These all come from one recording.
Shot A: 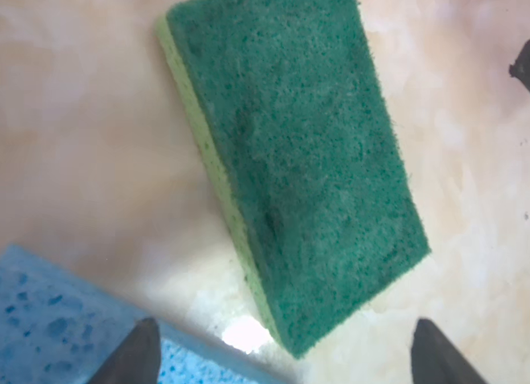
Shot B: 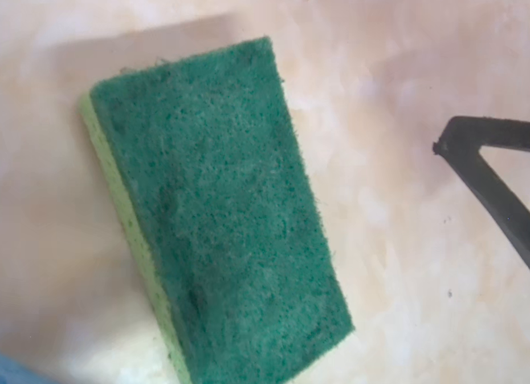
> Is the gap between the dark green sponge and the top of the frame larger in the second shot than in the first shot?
Yes
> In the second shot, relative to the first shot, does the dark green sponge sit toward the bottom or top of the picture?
Bottom
